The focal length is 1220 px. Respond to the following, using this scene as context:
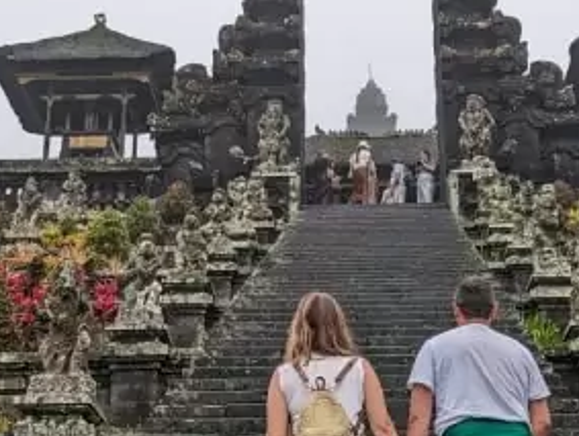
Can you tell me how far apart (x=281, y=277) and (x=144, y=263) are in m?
3.53

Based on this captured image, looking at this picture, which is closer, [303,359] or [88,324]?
[303,359]

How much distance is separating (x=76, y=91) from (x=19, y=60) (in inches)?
69.8

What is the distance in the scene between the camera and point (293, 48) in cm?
3030

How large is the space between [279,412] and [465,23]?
2600cm

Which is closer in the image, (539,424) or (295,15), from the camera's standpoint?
(539,424)

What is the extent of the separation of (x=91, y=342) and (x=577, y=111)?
797 inches

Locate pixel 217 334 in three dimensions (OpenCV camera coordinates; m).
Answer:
(-0.68, 1.12, 11.80)

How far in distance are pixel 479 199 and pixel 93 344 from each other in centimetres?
1030

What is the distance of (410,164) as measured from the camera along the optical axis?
3585cm

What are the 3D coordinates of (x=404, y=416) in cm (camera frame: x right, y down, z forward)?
(86, 149, 912)

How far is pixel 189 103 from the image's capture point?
95.5 feet

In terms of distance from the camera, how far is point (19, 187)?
93.6 ft

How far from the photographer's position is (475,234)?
17561mm

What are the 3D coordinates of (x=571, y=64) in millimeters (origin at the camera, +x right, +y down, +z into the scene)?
(8435, -4590, 36115)

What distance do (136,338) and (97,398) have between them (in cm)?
66

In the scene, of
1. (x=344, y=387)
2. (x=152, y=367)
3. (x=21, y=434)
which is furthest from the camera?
(x=152, y=367)

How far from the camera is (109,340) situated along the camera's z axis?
35.3 ft

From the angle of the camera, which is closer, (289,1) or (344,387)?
(344,387)

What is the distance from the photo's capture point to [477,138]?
24757 millimetres

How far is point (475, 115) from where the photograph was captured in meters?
25.2

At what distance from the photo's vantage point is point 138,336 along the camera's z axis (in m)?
10.5

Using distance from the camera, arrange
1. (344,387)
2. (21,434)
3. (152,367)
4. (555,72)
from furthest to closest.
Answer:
(555,72), (152,367), (21,434), (344,387)
